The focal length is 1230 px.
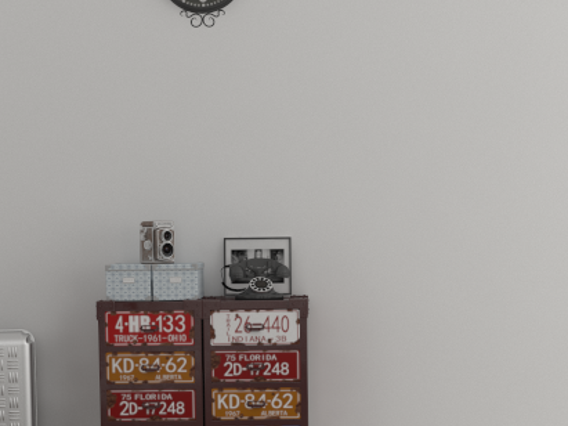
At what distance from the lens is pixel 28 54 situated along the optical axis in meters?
4.68

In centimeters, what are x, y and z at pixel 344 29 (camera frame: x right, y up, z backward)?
(23, 68, -465)

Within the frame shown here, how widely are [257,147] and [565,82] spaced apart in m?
1.17

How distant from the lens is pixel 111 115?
15.3 ft

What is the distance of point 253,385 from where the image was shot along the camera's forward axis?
4350 millimetres

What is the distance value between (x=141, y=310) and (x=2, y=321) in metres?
0.64

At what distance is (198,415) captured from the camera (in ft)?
14.3

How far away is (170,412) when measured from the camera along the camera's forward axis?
436 cm

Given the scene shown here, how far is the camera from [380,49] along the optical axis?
4.65 meters

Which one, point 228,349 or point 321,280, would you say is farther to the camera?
point 321,280

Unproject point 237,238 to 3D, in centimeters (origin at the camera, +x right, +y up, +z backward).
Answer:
(-18, -10, -464)

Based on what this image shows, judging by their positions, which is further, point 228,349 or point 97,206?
point 97,206

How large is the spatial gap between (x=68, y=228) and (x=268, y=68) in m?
0.97

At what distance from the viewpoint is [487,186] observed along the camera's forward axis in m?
4.62

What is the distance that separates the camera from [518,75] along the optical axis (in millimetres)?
4628

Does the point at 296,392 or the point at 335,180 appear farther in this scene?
the point at 335,180

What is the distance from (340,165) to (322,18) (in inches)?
21.5

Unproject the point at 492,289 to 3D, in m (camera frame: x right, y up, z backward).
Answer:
(0.79, -0.29, -4.62)

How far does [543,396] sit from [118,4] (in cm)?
217

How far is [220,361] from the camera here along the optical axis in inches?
172

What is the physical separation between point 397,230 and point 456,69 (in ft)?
2.08
